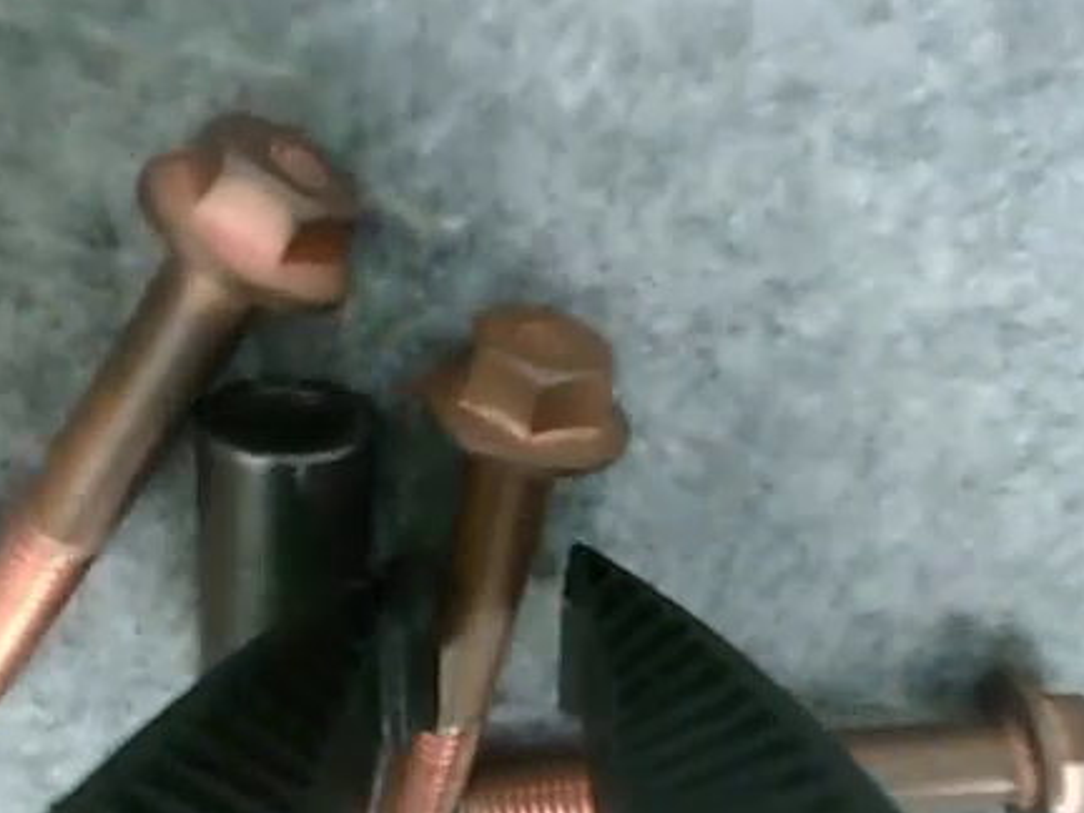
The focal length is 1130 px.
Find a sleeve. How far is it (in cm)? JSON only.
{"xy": [284, 508], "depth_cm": 10.7}
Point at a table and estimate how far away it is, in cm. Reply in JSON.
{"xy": [894, 169], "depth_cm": 11.2}
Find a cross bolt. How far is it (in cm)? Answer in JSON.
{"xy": [937, 764], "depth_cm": 13.2}
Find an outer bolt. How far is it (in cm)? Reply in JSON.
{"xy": [144, 445], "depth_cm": 11.1}
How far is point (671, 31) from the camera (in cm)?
10.5
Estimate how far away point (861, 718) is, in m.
0.142
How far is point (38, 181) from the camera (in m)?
0.109
